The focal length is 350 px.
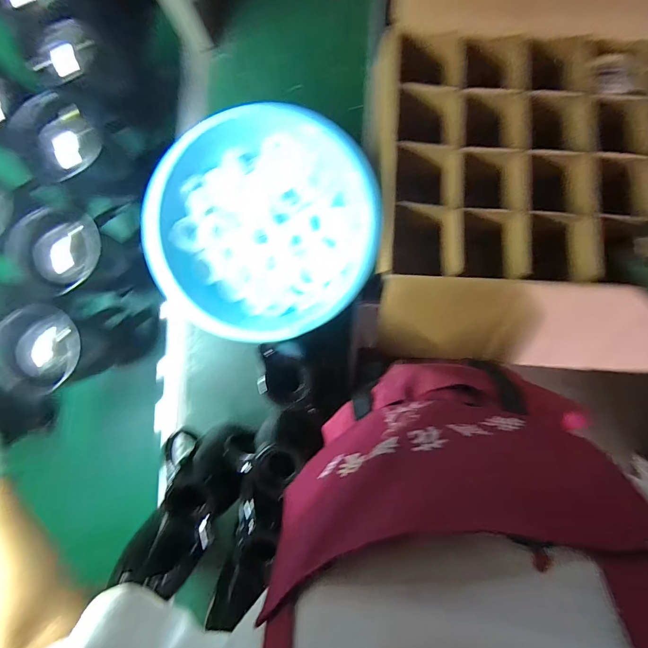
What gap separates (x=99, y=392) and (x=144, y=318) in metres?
0.172

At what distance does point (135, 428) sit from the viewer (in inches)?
30.31

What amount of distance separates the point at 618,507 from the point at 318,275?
544 millimetres

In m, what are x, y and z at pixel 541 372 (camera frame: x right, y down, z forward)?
(0.826, 0.186, 1.326)

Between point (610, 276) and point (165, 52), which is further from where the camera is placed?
point (165, 52)

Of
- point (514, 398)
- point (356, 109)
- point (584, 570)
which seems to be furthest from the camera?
point (356, 109)

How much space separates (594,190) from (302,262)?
49.7 centimetres

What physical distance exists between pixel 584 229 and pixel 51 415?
1008 mm

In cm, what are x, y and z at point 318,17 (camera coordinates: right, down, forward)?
(-1.2, -67.9, 77.5)

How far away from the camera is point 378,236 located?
556 millimetres

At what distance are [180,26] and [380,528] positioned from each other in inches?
32.61

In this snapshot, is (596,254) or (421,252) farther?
(421,252)

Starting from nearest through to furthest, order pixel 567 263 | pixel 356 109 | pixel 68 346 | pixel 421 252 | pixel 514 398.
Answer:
pixel 514 398
pixel 68 346
pixel 567 263
pixel 356 109
pixel 421 252

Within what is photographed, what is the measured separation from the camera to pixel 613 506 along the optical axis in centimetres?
18.6

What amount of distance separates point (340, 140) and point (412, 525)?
0.535 metres

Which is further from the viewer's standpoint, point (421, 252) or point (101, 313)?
point (421, 252)

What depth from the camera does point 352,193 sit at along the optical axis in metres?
0.622

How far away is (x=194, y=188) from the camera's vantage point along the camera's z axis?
600 millimetres

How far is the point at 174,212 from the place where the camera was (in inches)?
23.12

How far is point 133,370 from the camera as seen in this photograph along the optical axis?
0.751 metres

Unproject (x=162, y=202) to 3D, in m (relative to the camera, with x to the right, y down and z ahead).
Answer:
(-0.264, -0.199, 0.574)

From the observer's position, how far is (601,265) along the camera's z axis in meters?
0.558

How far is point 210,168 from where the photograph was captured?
59.7 cm
